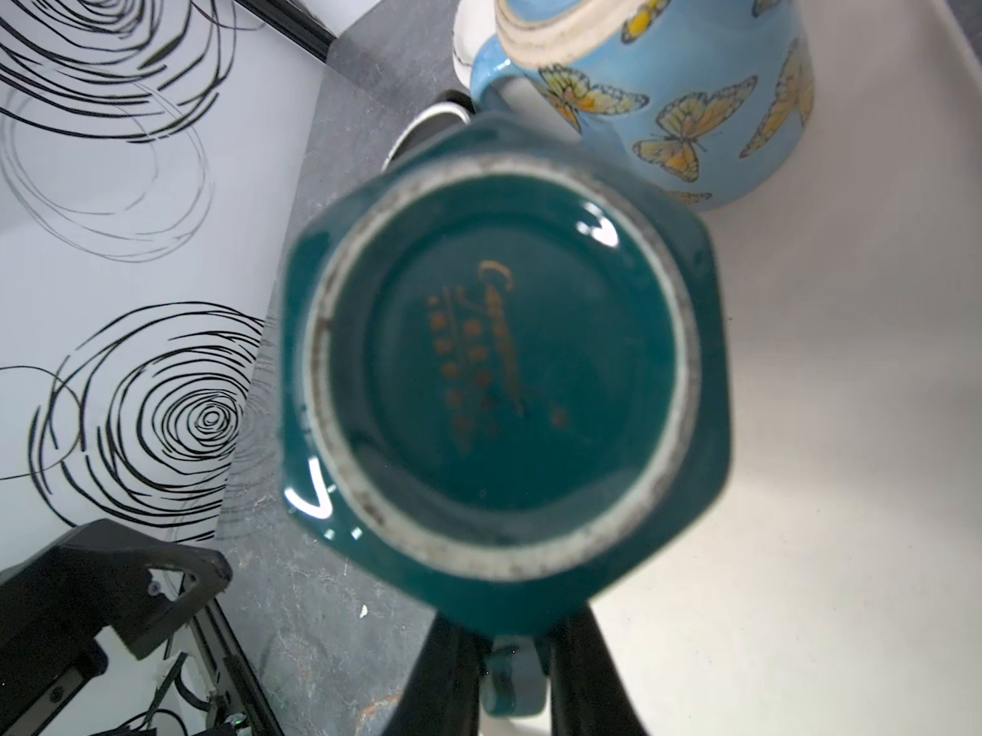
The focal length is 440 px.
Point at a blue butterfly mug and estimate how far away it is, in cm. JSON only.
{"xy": [665, 56], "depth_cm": 13.0}
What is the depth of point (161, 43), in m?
0.54
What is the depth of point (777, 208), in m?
0.19
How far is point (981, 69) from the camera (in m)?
0.15
